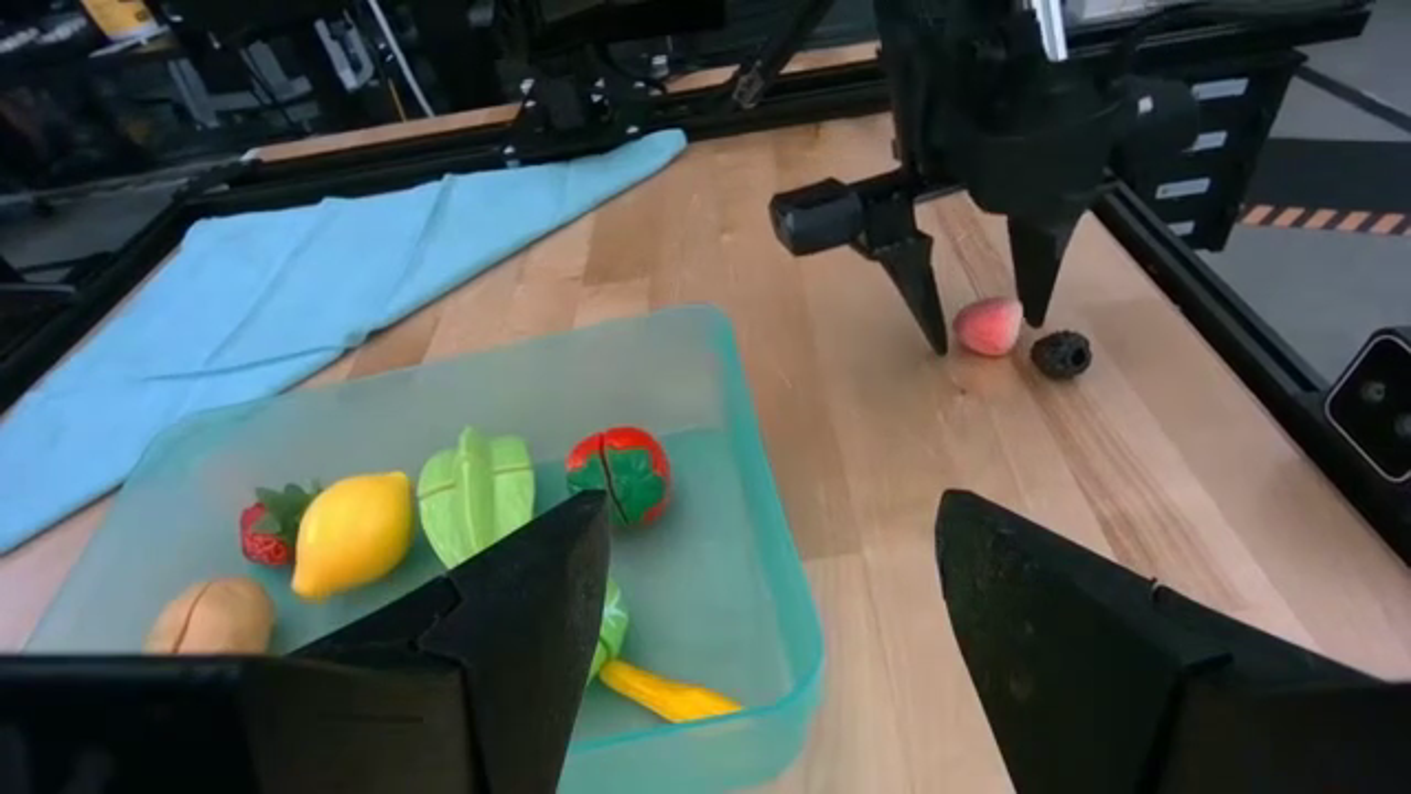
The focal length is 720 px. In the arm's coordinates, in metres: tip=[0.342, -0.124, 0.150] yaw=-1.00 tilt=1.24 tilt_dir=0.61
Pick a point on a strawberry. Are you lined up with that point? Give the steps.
Strawberry: pixel (272, 517)
Where the gripper would land, going straight down: below the image
Error right in the image ≈ -0.218 m
Error up in the image ≈ 0.135 m
Image right, in the arm's axes = (cos(yaw), sin(yaw)) = (cos(-1.00), sin(-1.00)) = (0.540, -0.841)
Image up, in the arm's axes = (-sin(yaw), cos(yaw)) = (0.841, 0.540)
Move = error right * image right + error up * image up = -0.218 * (0.540, -0.841) + 0.135 * (0.841, 0.540) = (-0.004, 0.256) m
Goal = tip + move = (0.342, -0.124) + (-0.004, 0.256) = (0.338, 0.132) m
Distance to move = sqrt((-0.004)^2 + 0.256^2) = 0.256 m
Lined up (within 0.02 m)? 0.256 >= 0.02, so no
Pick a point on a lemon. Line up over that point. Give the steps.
Lemon: pixel (356, 528)
Where the gripper would land, going straight down: below the image
Error right in the image ≈ -0.171 m
Error up in the image ≈ 0.119 m
Image right, in the arm's axes = (cos(yaw), sin(yaw)) = (cos(-1.00), sin(-1.00)) = (0.540, -0.841)
Image up, in the arm's axes = (-sin(yaw), cos(yaw)) = (0.841, 0.540)
Move = error right * image right + error up * image up = -0.171 * (0.540, -0.841) + 0.119 * (0.841, 0.540) = (0.008, 0.208) m
Goal = tip + move = (0.342, -0.124) + (0.008, 0.208) = (0.350, 0.084) m
Distance to move = sqrt(0.008^2 + 0.208^2) = 0.208 m
Lined up already (within 0.02 m)? 0.208 >= 0.02, so no
